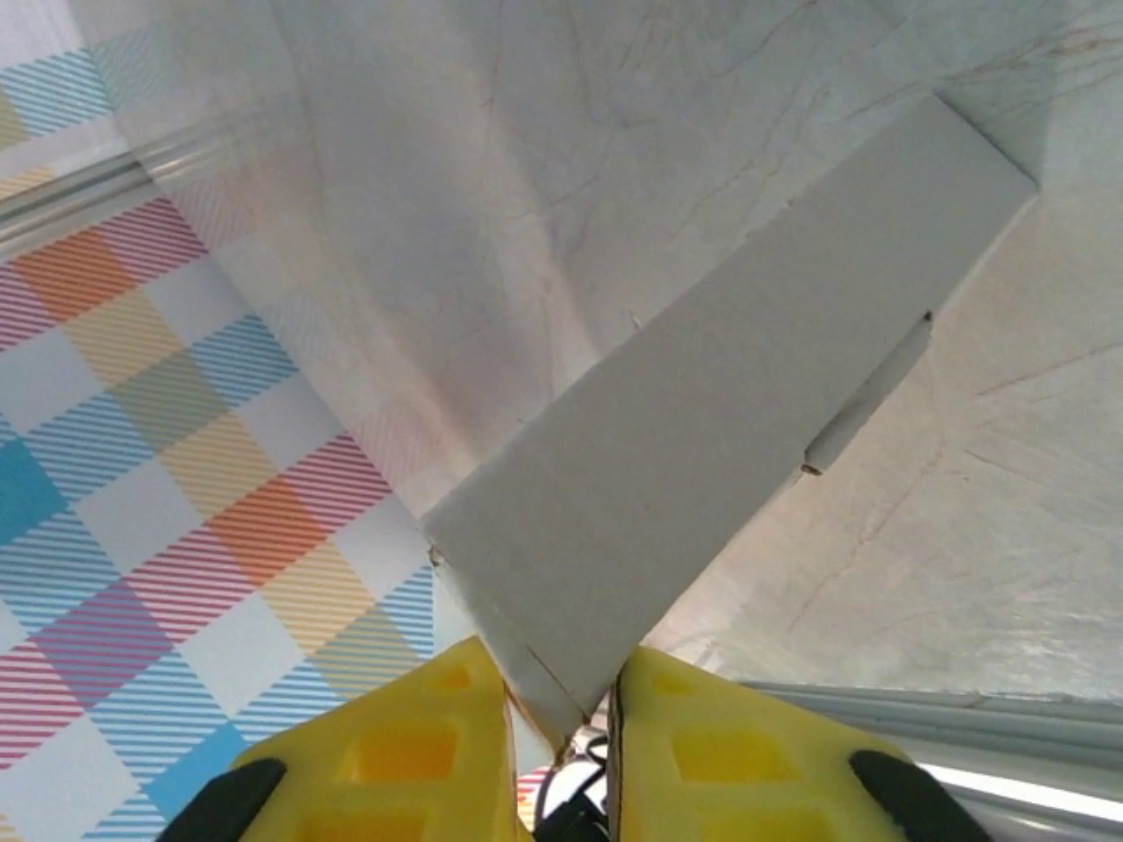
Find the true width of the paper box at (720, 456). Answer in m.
Roughly 0.029 m.

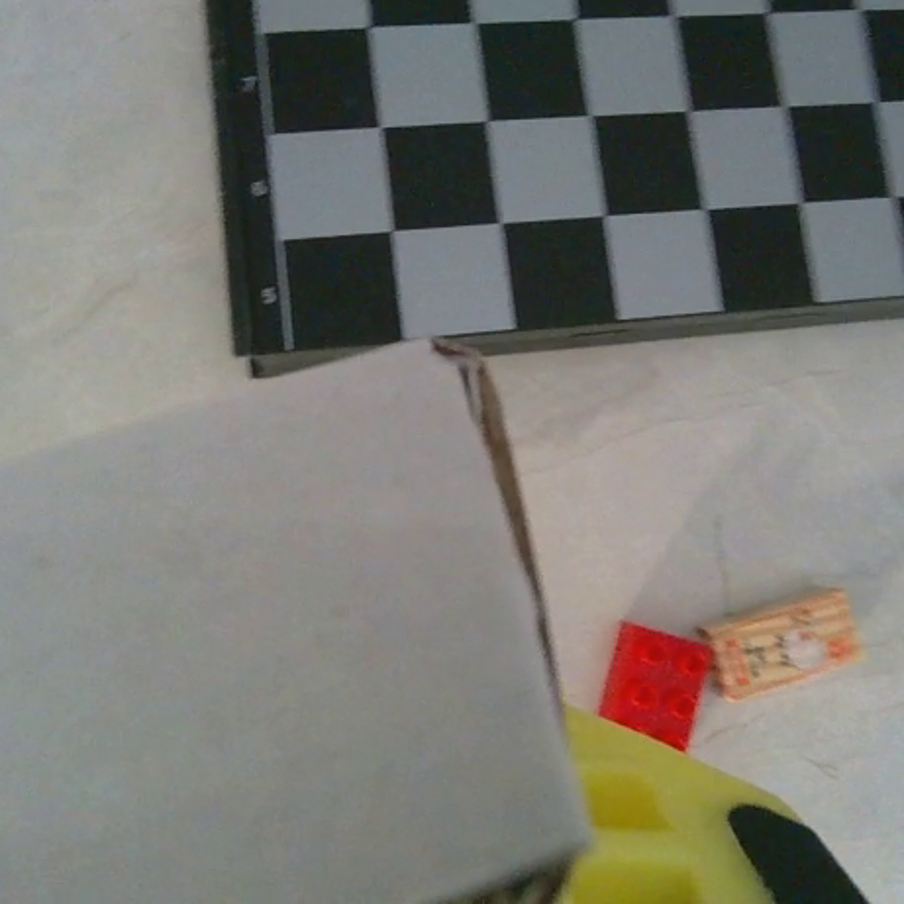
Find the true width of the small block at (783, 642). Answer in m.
Roughly 0.031 m.

